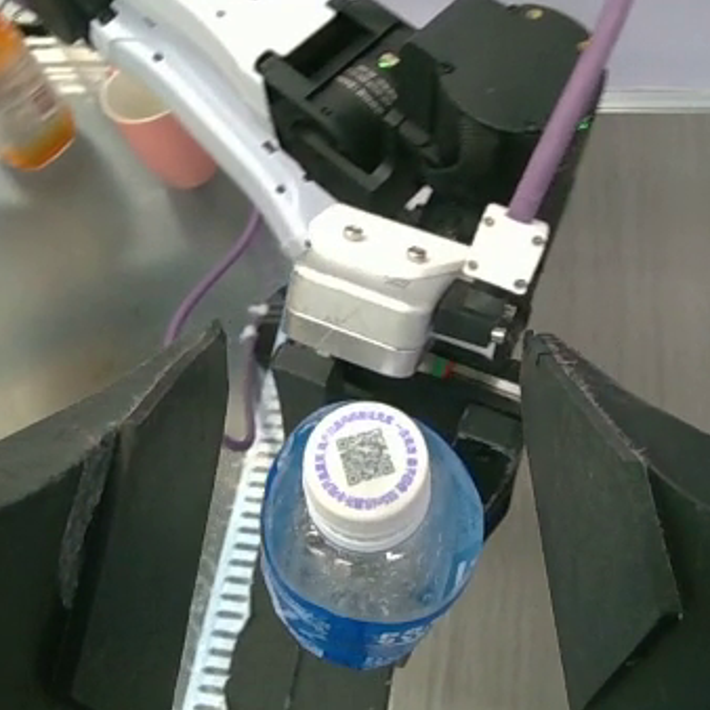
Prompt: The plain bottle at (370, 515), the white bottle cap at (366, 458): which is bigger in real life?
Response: The plain bottle

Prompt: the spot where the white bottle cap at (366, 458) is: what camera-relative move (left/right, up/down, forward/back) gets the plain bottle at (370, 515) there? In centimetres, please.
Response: Left: 0.1 cm; up: 1.2 cm; forward: 0.2 cm

